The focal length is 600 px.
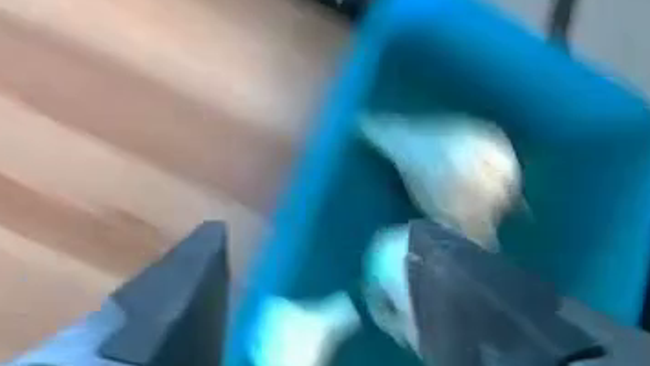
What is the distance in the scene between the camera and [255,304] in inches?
7.47

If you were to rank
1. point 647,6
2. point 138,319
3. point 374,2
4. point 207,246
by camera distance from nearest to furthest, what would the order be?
1. point 138,319
2. point 207,246
3. point 374,2
4. point 647,6

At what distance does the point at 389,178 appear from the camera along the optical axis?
26.5cm

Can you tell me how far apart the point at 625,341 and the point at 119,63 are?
0.712ft

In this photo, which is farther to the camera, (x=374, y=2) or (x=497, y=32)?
(x=374, y=2)

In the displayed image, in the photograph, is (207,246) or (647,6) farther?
(647,6)

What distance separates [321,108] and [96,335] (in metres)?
0.21

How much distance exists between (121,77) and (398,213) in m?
0.13

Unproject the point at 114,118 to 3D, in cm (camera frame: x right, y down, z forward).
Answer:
(-8.6, -2.6, 23.5)

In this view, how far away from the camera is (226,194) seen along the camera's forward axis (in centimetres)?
24.7

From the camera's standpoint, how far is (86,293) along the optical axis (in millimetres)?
221

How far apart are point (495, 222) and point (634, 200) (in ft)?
0.18

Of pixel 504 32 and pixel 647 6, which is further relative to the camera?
pixel 647 6

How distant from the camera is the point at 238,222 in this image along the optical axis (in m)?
0.25

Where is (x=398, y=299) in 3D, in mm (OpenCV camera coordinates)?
(27, 43, 231)

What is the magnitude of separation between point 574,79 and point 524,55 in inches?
0.93

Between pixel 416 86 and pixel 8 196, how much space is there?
0.18 meters

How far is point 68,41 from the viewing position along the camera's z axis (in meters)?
0.23

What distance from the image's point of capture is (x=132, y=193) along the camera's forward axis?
0.23m

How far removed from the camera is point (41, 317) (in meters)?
0.21

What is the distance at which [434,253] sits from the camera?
0.09 m

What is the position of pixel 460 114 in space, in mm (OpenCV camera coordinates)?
(62, -32, 282)

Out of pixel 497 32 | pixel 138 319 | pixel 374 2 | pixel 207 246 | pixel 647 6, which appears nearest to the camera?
pixel 138 319
